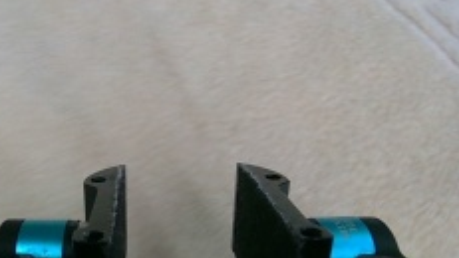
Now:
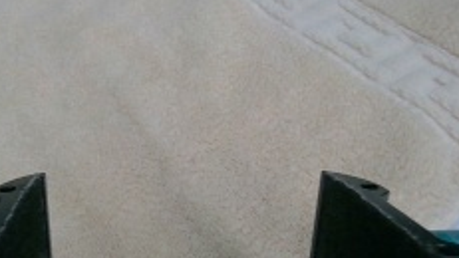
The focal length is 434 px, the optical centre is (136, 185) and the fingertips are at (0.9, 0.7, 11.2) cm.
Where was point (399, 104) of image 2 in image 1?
out of view
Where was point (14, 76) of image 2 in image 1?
out of view
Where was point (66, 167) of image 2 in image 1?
[87, 112]
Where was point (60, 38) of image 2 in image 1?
out of view
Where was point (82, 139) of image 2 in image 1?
[108, 82]
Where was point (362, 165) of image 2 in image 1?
[434, 168]
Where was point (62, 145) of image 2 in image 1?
[84, 86]
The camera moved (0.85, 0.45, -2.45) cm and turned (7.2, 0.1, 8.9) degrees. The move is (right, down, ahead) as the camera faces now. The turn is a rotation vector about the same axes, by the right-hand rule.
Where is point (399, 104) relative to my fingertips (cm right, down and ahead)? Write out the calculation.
In image 1: out of view, so can't triangulate
Depth by eye ≈ 17.6 cm
Right of the camera ≈ 10.8 cm
Down from the camera ≈ -3.4 cm
Offset = (right, down, depth) − fingertips = (10.8, -3.4, 17.6) − (0.9, 0.7, 11.2) = (9.9, -4.1, 6.4) cm
If I closed now, would that point be between the fingertips? no
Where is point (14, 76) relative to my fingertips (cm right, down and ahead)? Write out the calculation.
In image 1: out of view, so can't triangulate
Depth by eye ≈ 20.3 cm
Right of the camera = (x − centre x) × depth ÷ focal length = (14 − 136) × 20.3 ÷ 434 = -5.7 cm
Down from the camera = (y − centre y) × depth ÷ focal length = (76 − 185) × 20.3 ÷ 434 = -5.1 cm
Offset = (right, down, depth) − fingertips = (-5.7, -5.1, 20.3) − (0.9, 0.7, 11.2) = (-6.6, -5.8, 9.1) cm
If I closed now, would that point be between the fingertips? no
